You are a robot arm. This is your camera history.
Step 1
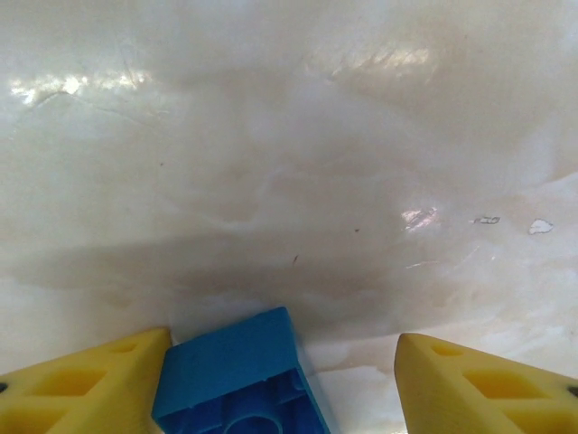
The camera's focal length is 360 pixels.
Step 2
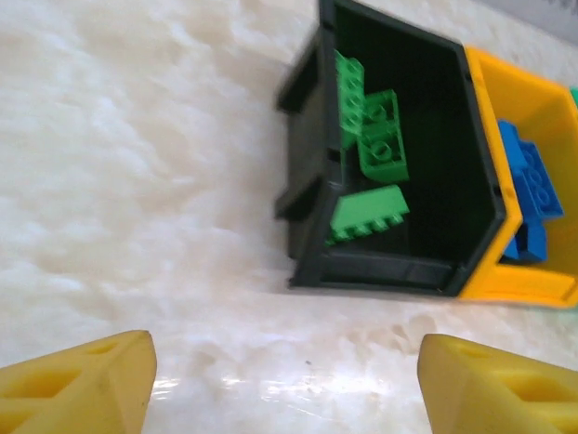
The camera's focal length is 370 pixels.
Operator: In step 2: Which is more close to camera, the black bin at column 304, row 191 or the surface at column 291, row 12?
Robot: the black bin at column 304, row 191
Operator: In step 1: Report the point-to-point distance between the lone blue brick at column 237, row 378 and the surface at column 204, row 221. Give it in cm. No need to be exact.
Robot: about 3 centimeters
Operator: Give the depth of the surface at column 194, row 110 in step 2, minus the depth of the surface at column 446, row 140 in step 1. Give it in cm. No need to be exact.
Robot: 17 centimeters
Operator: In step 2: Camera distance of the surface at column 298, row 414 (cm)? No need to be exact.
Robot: about 21 centimeters
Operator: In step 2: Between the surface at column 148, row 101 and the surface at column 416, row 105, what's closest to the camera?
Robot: the surface at column 148, row 101
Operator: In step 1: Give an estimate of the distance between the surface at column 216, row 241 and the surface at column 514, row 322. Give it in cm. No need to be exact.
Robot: about 9 centimeters
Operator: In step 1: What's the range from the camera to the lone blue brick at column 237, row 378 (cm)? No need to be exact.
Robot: about 8 centimeters
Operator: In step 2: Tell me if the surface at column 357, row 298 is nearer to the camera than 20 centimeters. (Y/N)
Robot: N
